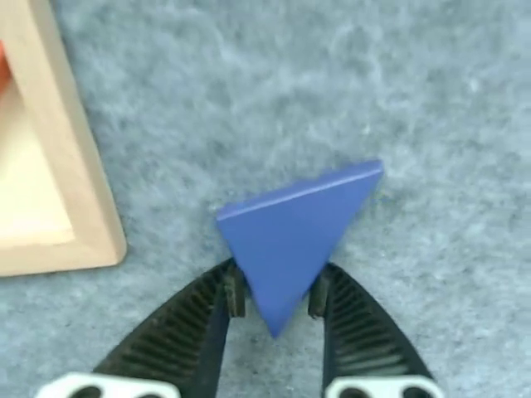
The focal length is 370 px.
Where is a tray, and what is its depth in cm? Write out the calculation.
Pixel: (84, 191)
Opposite edges: (63, 46), (63, 270)
Size in pixels = 270 - 46 = 224 px
Physical size ≈ 6.8 cm
Depth = focal length · physical size / size in pixels = 370 · 6.8 / 224 = 11.2 cm
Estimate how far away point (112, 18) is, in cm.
9.8
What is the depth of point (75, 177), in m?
0.109
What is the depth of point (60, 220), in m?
0.117
